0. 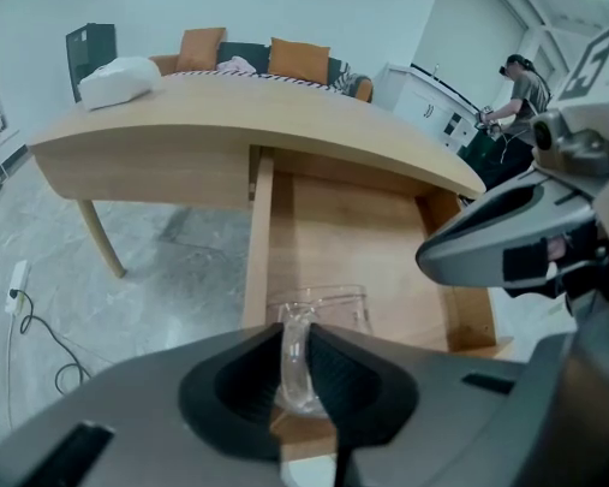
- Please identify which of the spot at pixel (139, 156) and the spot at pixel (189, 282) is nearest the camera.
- the spot at pixel (139, 156)
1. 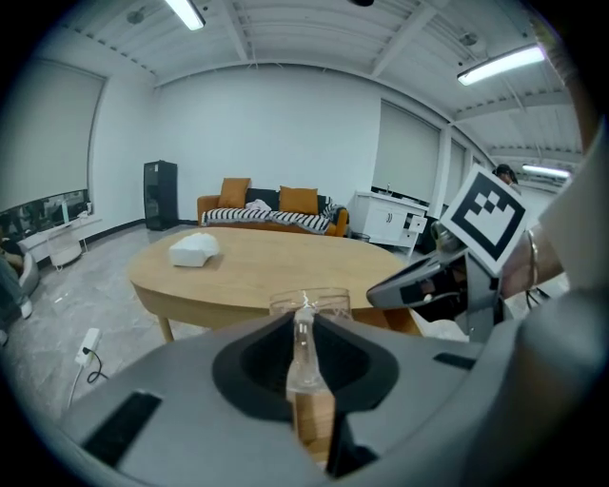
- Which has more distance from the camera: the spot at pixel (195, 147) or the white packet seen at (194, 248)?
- the spot at pixel (195, 147)
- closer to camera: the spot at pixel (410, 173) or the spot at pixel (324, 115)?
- the spot at pixel (324, 115)
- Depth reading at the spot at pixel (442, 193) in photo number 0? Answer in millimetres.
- approx. 310 mm
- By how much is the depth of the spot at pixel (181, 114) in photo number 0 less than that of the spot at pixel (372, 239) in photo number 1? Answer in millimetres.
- 1702 mm
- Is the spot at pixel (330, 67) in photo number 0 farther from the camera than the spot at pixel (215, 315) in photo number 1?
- yep
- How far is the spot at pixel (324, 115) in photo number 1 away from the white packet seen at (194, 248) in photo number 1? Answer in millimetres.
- approx. 2362 mm
